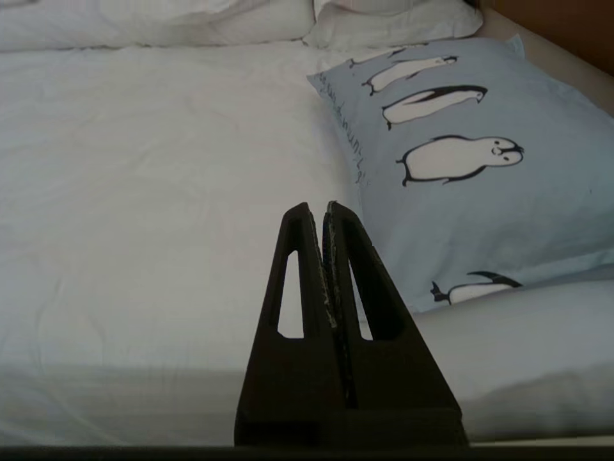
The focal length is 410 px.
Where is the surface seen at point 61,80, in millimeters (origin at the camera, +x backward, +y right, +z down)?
(-940, -579, -353)

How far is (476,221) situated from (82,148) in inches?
25.29

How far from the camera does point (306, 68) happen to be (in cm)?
99.3

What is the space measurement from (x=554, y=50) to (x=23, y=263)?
0.91 meters

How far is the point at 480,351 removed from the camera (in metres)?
0.42

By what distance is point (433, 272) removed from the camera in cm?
38.9

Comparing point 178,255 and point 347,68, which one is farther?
point 347,68

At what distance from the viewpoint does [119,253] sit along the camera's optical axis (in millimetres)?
495

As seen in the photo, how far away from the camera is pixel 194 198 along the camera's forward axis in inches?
23.04

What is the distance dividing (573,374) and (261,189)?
433 mm

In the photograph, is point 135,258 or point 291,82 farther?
point 291,82

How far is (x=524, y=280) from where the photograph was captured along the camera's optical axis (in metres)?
0.40

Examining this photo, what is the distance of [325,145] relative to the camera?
70.3 centimetres

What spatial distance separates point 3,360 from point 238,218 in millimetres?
302

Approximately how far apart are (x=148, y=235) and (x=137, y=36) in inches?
32.45

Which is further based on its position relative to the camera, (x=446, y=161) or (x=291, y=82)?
(x=291, y=82)

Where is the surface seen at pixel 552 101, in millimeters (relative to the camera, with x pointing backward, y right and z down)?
(-472, 276, -145)

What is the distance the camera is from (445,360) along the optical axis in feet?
1.37

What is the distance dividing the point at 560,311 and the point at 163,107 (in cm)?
76.3

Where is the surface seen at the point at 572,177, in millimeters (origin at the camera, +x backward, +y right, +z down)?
(-391, 247, -50)

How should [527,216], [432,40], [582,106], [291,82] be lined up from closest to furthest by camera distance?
[527,216] < [582,106] < [291,82] < [432,40]

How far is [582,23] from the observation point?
68.5 centimetres

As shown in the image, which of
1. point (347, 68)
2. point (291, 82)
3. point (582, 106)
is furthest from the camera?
point (291, 82)
